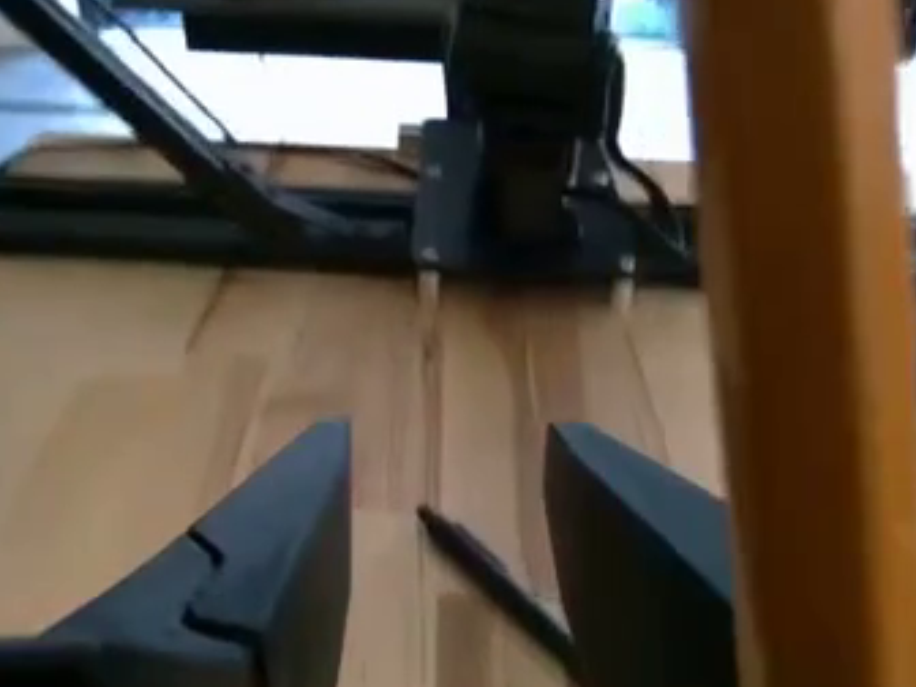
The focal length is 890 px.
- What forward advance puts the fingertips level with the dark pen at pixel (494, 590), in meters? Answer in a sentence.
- Measured along the approach axis, the fingertips are short of the dark pen at pixel (494, 590) by 0.173 m.
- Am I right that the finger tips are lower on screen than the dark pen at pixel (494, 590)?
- No.
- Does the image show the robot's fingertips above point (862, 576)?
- Yes.
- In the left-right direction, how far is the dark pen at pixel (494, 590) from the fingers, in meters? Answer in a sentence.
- To line the gripper up with the dark pen at pixel (494, 590), it needs to move 0.032 m right.
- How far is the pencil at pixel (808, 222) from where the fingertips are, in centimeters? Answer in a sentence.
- Distance from the claw tips to the pencil at pixel (808, 222) is estimated at 7.4 cm.
